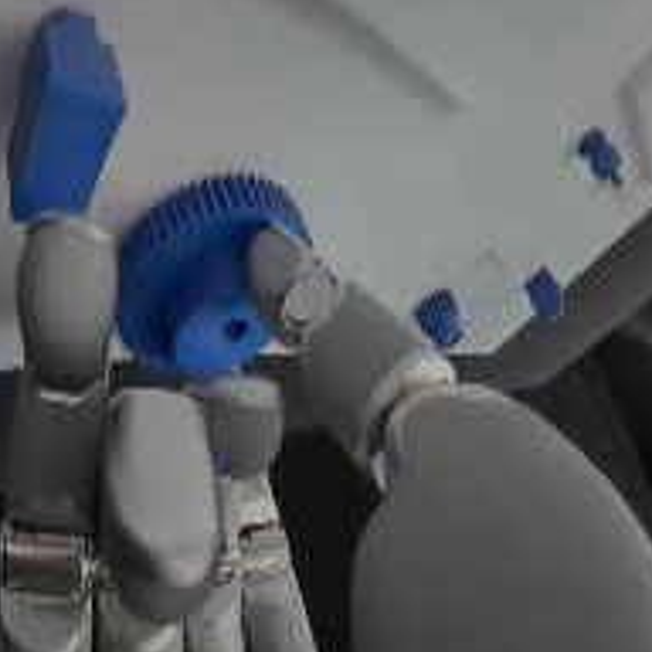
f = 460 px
The distance from the camera to the spot at pixel (320, 137) is 4.8 in.
Between the spot at pixel (378, 225) and the spot at pixel (225, 222), the greater distance from the camera belongs to the spot at pixel (378, 225).
From the lens, the blue gear seen at (205, 280) is about 4.9 in away.
The spot at pixel (225, 341) is at a depth of 5.4 in.
The real-world distance between the spot at pixel (568, 134) and the blue gear seen at (205, 280) is approximately 5.9 in.
The spot at pixel (8, 249) appears at a camera distance of 3.8 in.
The spot at pixel (358, 56) sits 4.2 in from the camera.
